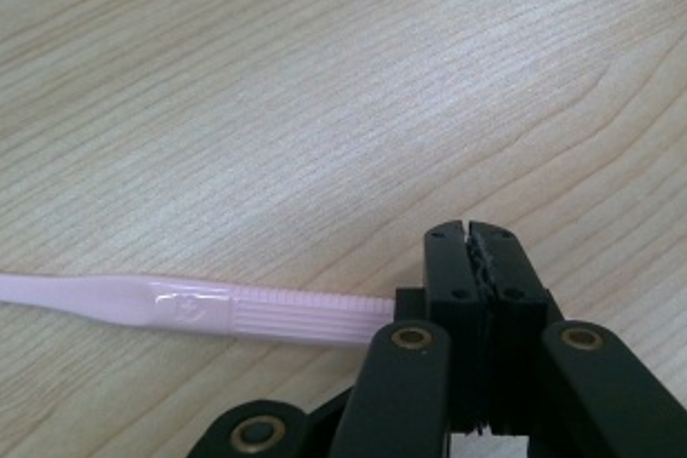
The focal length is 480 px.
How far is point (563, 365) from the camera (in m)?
0.07
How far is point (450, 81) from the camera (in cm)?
12.3
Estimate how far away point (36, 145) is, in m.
0.11
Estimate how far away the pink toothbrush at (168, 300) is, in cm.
11.8
